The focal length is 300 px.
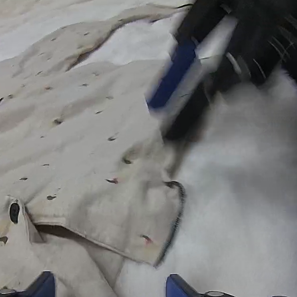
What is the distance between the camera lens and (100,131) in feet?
0.948

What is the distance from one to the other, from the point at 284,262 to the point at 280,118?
149 millimetres

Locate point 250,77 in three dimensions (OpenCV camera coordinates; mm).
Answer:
(50, -36, 138)

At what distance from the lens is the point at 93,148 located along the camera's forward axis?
0.269m

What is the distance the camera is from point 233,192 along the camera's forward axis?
20.2cm

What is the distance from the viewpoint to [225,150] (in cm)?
23.7

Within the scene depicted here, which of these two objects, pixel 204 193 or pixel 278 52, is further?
pixel 204 193

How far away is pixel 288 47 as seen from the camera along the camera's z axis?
0.426 ft

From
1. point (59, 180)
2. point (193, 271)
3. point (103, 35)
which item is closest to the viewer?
point (193, 271)

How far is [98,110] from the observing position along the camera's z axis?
32.4cm

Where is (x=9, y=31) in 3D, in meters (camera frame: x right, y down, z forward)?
(-0.419, -0.393, 0.832)

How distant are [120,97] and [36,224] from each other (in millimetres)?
182

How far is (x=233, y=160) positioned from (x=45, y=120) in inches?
8.62

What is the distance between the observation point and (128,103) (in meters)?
0.321

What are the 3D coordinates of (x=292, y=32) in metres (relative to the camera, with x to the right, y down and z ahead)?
(0.071, -0.059, 0.127)

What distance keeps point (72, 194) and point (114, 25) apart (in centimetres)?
41.3

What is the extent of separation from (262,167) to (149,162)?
0.088 meters

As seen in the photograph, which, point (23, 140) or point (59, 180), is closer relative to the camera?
point (59, 180)

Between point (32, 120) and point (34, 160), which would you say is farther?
point (32, 120)

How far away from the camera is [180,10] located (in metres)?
0.622

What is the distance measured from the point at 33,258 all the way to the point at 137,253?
70 mm

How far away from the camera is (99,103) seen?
0.336 metres

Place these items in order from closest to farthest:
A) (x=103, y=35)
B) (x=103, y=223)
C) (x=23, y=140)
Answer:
(x=103, y=223)
(x=23, y=140)
(x=103, y=35)
